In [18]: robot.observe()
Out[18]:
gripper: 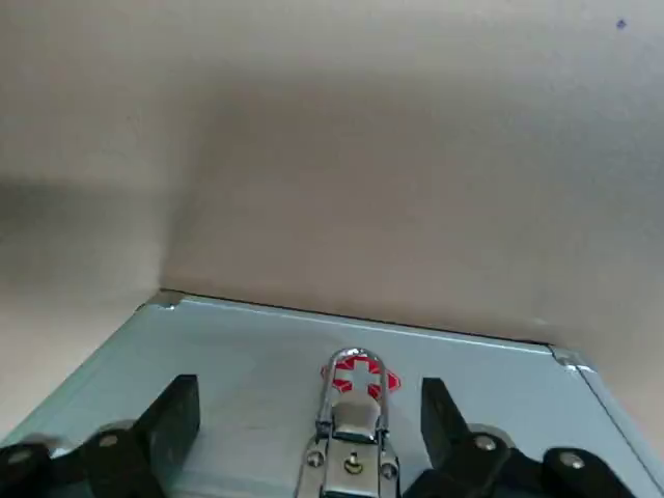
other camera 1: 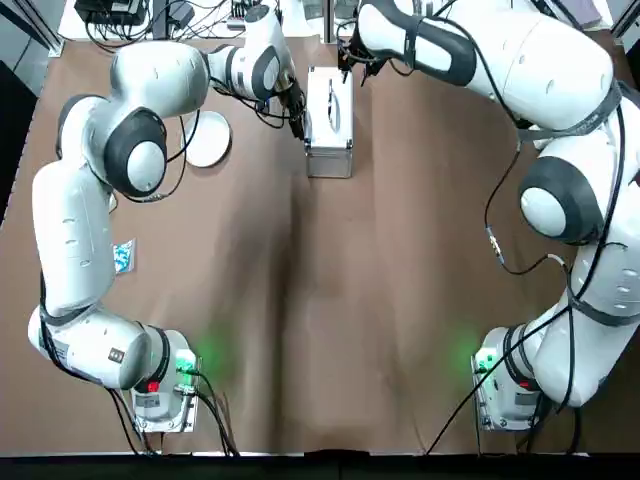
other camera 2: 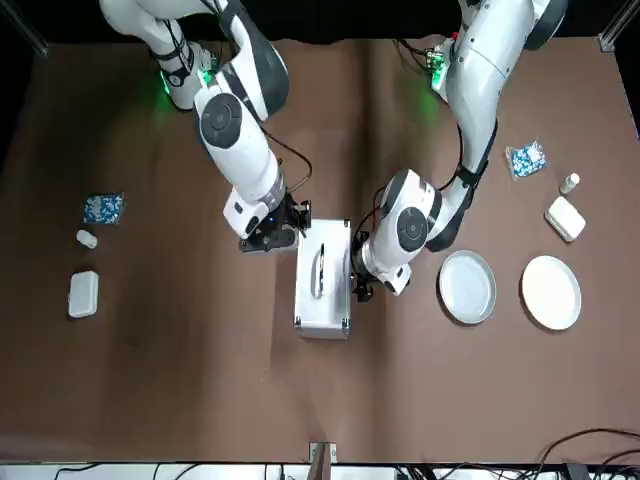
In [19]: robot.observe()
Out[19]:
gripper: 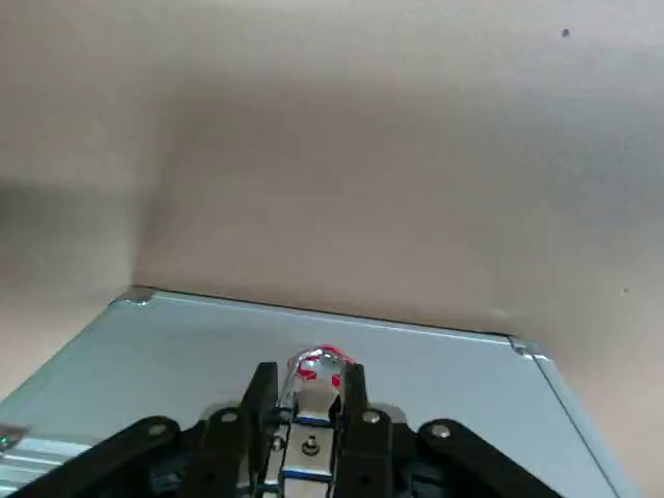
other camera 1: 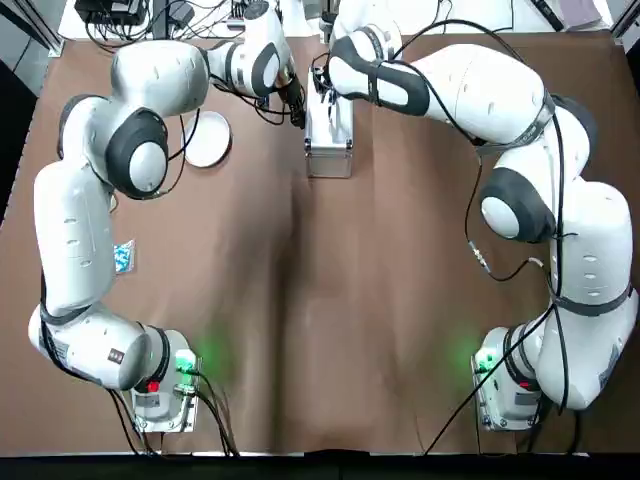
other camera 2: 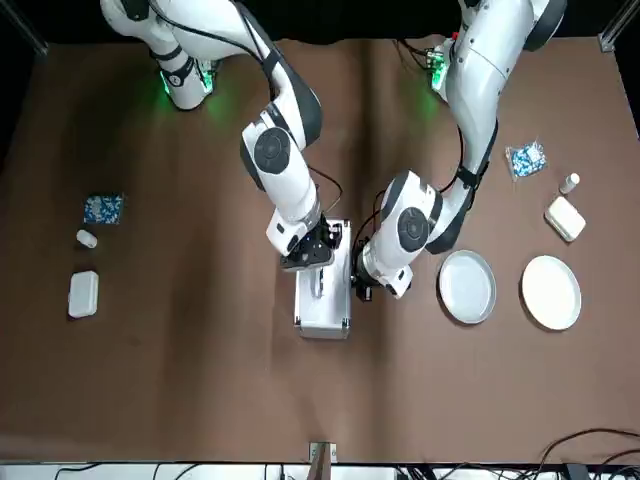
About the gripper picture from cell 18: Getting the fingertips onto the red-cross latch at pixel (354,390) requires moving 1.6 centimetres right, 0.6 centimetres down and 0.8 centimetres forward.
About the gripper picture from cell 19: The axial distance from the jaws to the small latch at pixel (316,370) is 2.4 centimetres.
